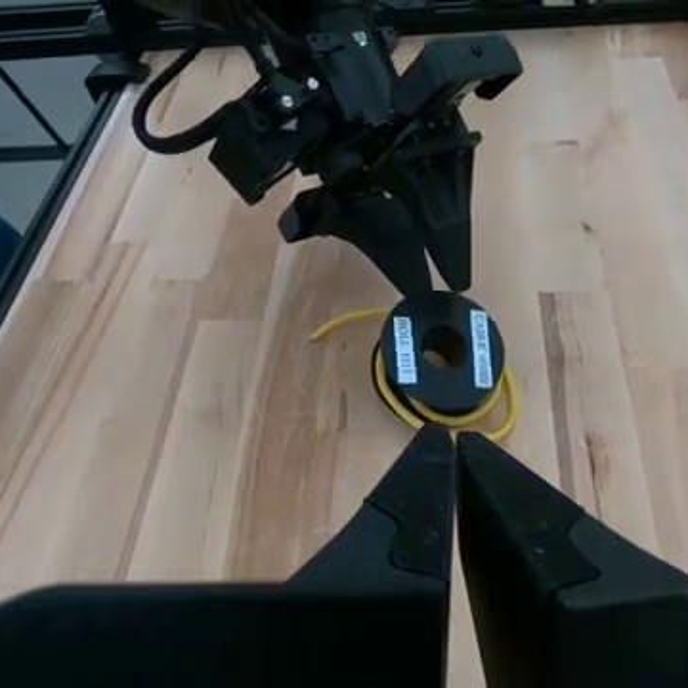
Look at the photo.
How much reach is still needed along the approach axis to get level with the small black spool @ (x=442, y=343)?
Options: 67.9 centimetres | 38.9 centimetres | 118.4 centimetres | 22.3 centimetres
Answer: 22.3 centimetres
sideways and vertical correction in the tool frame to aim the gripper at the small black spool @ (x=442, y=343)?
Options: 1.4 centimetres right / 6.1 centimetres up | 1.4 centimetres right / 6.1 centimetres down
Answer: 1.4 centimetres right / 6.1 centimetres down
